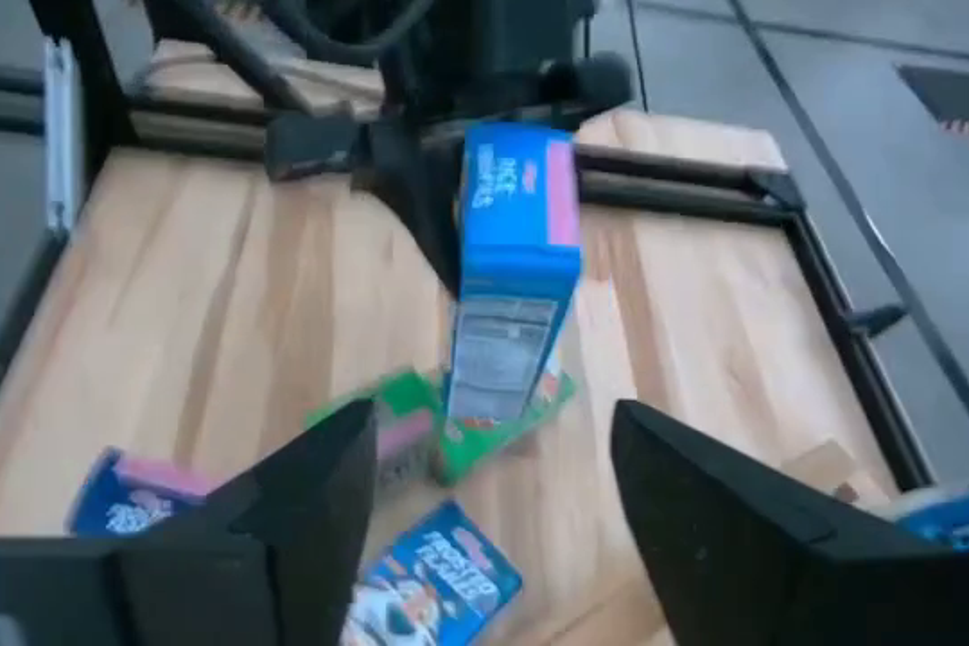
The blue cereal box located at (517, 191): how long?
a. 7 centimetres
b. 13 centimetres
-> b. 13 centimetres
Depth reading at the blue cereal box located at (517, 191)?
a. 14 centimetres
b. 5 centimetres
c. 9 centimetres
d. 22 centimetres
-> d. 22 centimetres
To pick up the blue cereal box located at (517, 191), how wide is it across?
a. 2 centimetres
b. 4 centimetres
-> b. 4 centimetres
